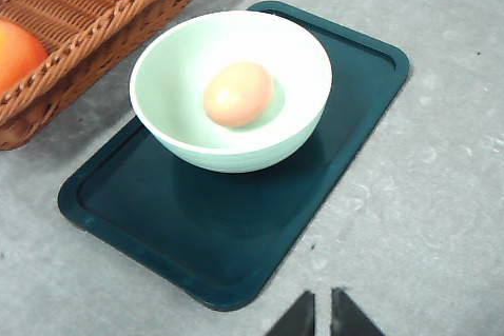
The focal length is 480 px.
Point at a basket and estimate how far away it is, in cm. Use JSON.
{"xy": [86, 30], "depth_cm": 34.9}
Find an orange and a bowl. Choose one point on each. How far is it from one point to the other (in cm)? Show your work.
Orange: pixel (10, 51), depth ≈ 33.6 cm
Bowl: pixel (173, 71), depth ≈ 35.2 cm
Offset in the image plane ≈ 11.0 cm
Depth offset = 35.2 - 33.6 = 1.6 cm
Total distance = sqrt(offset in the image plane^2 + depth offset^2) = sqrt(11.0^2 + 1.6^2) = 11.1 cm
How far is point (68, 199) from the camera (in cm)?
33.6
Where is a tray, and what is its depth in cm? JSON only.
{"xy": [215, 232], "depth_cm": 32.7}
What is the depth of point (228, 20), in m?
0.36
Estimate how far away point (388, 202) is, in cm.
34.5
